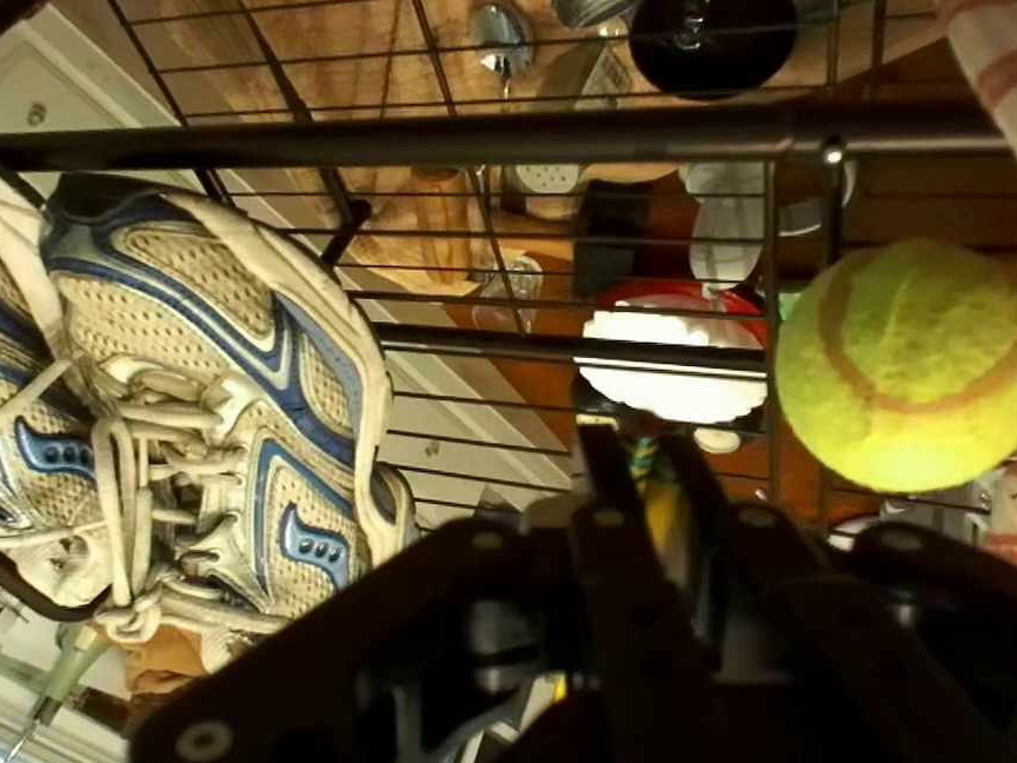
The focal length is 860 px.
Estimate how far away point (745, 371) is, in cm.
54.1
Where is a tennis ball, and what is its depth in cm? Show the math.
Location: (911, 369)
Opposite edges: (884, 246), (942, 489)
Size in pixels = sqrt((942 - 884)**2 + (489 - 246)**2) = 250 px
Physical size ~ 6.0 cm
Distance from the camera = focal length * physical size / size in pixels = 860 * 6.0 / 250 = 20.6 cm
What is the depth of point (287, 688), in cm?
9.1
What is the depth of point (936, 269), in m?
0.201
